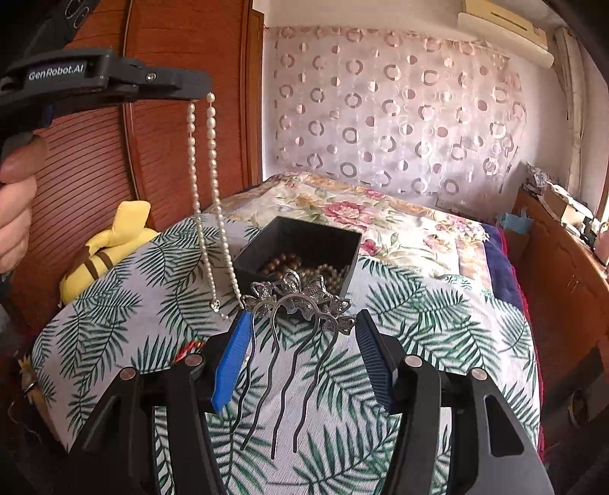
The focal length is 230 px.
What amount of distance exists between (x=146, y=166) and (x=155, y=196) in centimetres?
14.3

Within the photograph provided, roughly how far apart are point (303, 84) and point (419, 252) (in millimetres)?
1800

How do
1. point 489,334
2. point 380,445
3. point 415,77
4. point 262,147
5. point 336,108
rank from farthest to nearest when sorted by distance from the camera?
point 262,147, point 336,108, point 415,77, point 489,334, point 380,445

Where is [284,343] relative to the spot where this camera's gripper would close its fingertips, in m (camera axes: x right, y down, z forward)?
(-0.021, 0.055, 0.108)

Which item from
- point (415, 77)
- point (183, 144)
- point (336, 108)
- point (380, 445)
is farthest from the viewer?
point (336, 108)

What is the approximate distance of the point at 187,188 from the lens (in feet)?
3.245

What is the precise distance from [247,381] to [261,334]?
0.198ft

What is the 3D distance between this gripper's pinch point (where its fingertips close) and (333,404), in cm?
11.4

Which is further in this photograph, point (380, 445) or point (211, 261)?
point (211, 261)

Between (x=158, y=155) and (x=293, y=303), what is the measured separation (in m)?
0.983

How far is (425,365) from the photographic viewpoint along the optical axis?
70mm

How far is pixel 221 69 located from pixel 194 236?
1.032 m

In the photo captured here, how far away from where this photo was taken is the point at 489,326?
0.782 ft

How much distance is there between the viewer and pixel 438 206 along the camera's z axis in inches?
70.88

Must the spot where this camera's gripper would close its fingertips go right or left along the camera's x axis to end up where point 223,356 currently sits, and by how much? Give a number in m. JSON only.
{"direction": "left", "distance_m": 0.031}

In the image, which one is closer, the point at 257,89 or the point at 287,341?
the point at 287,341

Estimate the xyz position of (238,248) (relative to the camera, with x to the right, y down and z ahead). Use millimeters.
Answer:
(-107, -14, 376)

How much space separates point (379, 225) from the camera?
1.037 metres

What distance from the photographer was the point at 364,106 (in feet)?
5.314

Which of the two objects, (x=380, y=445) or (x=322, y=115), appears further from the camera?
(x=322, y=115)

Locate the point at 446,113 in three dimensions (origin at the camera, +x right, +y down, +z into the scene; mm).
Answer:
(1138, -1140, 1340)

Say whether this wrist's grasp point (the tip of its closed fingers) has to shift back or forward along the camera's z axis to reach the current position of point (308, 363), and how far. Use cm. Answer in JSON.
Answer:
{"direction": "forward", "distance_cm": 8.8}

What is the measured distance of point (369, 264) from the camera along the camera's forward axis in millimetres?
347

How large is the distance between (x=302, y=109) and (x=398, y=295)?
6.861ft

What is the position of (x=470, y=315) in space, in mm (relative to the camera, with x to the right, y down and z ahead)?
(232, 81, 257)

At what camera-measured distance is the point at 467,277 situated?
2.410 ft

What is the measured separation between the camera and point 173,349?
0.719 feet
